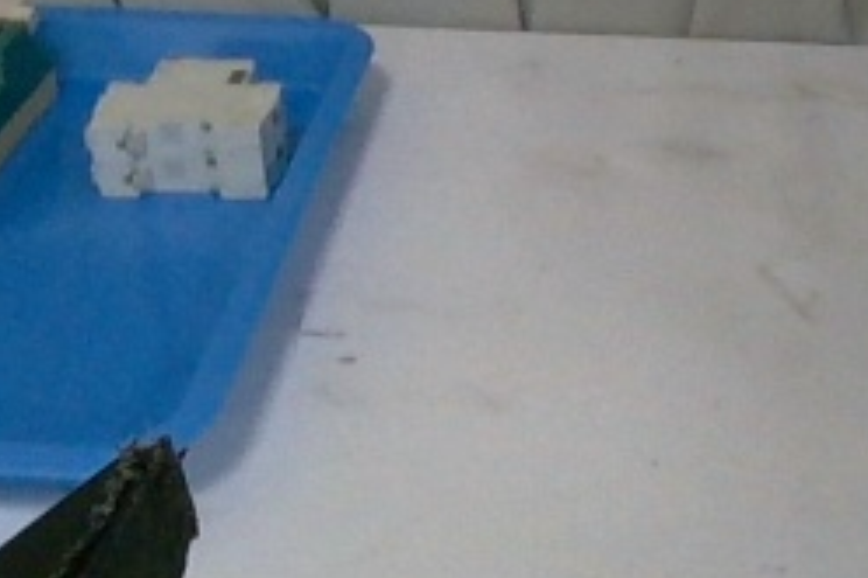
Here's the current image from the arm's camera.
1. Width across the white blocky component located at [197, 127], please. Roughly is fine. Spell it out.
eighty-one millimetres
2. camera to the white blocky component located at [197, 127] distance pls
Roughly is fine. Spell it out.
five hundred eighty millimetres
